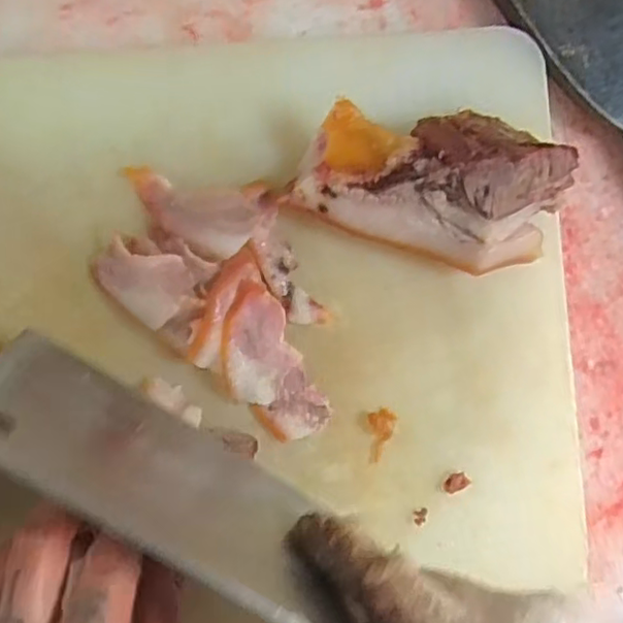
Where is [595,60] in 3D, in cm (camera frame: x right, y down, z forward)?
(15.7, -13.8, 36.5)

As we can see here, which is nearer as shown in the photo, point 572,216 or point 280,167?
point 280,167

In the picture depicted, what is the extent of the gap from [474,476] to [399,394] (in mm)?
62

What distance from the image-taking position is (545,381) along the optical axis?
36.5 centimetres

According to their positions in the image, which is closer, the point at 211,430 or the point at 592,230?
the point at 211,430

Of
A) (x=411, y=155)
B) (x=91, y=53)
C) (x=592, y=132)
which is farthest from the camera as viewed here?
(x=592, y=132)

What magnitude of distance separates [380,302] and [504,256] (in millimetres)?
68

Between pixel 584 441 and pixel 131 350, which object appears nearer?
pixel 131 350

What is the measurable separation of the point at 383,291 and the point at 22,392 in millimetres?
182

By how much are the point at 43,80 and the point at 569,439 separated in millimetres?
333

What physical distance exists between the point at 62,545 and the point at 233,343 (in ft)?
0.370

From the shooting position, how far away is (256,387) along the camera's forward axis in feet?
1.081

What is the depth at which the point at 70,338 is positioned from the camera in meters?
0.326

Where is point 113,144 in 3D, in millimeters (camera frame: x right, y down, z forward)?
(-97, -82, 326)

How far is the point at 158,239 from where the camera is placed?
12.74 inches

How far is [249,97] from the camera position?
1.114 ft

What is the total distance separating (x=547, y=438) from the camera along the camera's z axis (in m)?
0.367

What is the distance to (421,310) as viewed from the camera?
353 mm

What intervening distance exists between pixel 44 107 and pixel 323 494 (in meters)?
0.237

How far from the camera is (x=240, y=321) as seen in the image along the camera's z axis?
31.5cm

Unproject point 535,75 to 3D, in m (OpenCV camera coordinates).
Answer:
(0.121, -0.127, 0.357)

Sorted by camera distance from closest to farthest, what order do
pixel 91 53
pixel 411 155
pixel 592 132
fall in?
pixel 411 155 < pixel 91 53 < pixel 592 132

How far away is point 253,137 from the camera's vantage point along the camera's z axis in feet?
1.099
